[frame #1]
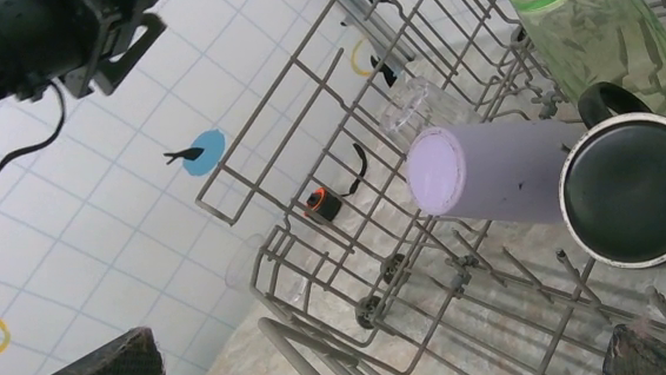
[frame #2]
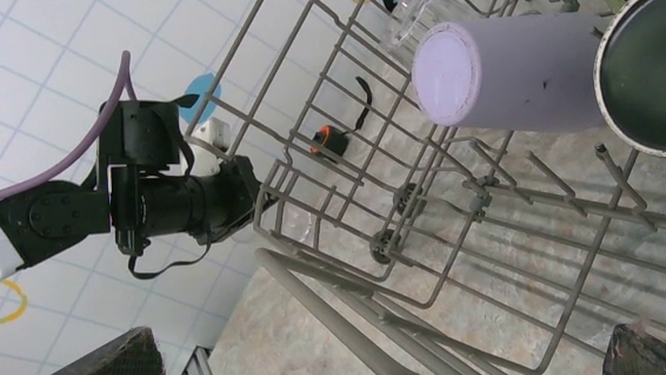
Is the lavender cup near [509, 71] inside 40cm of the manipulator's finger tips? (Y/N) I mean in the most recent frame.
Y

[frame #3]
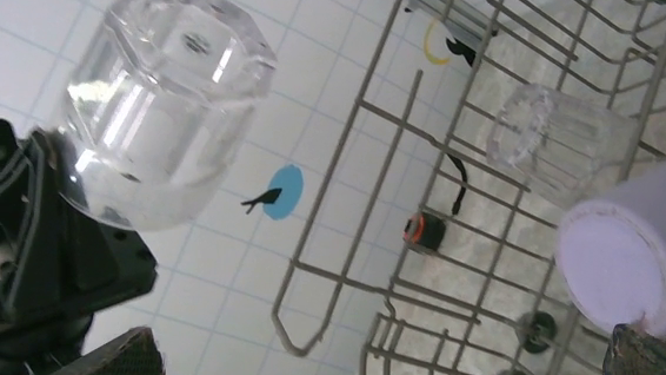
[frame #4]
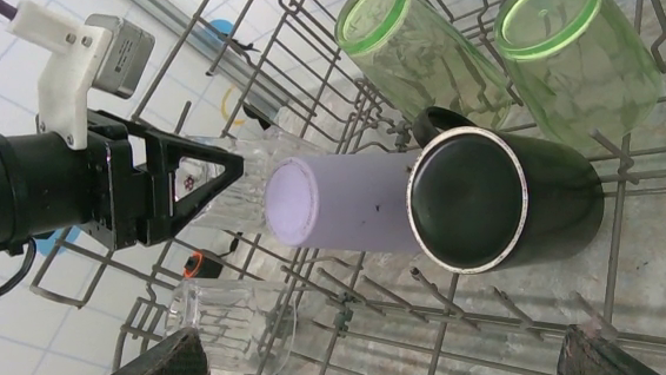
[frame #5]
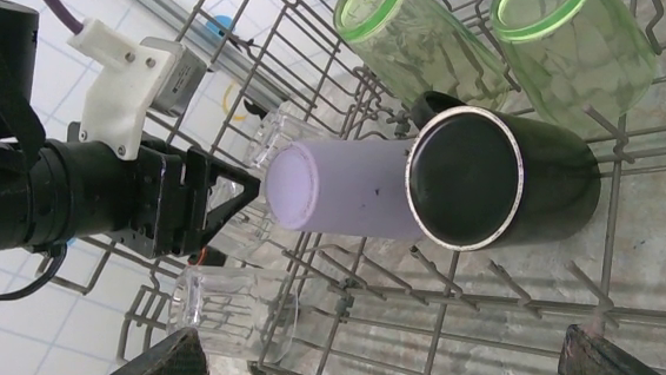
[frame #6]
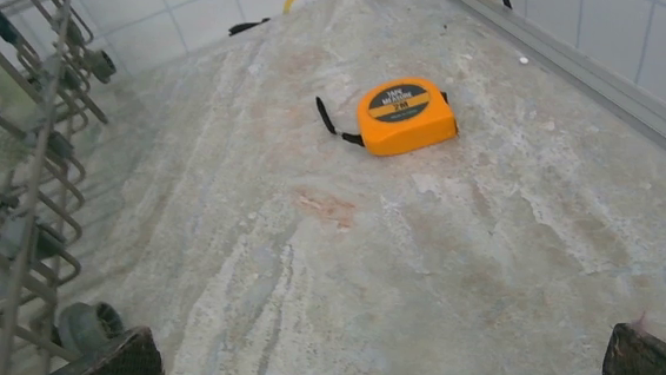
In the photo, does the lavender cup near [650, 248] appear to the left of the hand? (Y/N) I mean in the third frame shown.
N

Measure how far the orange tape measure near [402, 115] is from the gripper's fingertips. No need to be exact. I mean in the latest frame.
roughly 22cm

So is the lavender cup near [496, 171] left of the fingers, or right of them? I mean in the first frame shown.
right

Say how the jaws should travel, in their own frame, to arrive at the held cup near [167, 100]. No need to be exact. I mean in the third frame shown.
Head 8cm to the left, 3cm up and 9cm forward.

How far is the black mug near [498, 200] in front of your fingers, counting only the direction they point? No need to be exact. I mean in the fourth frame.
Something like 14cm.

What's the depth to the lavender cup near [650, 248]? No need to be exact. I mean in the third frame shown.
Looks like 17cm.

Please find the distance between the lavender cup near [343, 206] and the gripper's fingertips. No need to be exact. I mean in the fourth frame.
Approximately 21cm.

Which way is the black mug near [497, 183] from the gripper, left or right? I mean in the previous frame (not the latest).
Right, I think.

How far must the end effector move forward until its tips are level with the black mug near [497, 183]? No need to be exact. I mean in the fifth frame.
14cm forward.

